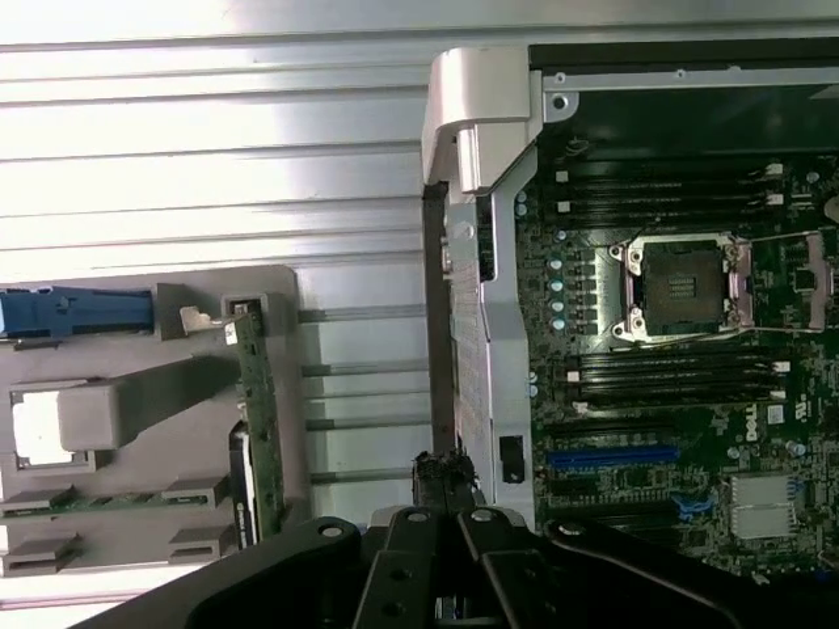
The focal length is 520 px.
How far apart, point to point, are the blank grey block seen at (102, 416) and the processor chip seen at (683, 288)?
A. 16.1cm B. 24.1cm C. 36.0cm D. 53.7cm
C. 36.0cm
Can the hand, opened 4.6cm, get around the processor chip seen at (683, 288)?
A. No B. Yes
A. No
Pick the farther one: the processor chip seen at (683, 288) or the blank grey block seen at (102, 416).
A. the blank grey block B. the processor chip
B. the processor chip
